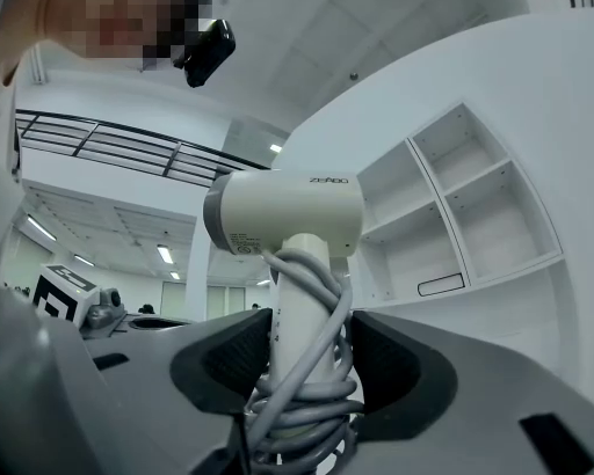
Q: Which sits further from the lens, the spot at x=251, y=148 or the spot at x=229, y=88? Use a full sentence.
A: Between the spot at x=251, y=148 and the spot at x=229, y=88, the one that lies farther from the camera is the spot at x=251, y=148.
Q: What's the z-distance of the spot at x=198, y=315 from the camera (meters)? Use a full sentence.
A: The depth at the spot at x=198, y=315 is 1.68 meters.
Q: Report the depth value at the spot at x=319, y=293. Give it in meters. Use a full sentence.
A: From where the picture was taken, the spot at x=319, y=293 is about 0.09 meters away.
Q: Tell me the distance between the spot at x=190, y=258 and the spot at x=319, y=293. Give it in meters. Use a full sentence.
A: Measured point to point, the spot at x=190, y=258 and the spot at x=319, y=293 are 2.15 meters apart.
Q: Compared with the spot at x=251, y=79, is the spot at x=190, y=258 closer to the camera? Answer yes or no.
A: Yes.
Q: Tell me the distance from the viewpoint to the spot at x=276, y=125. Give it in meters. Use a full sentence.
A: The depth at the spot at x=276, y=125 is 3.28 meters.
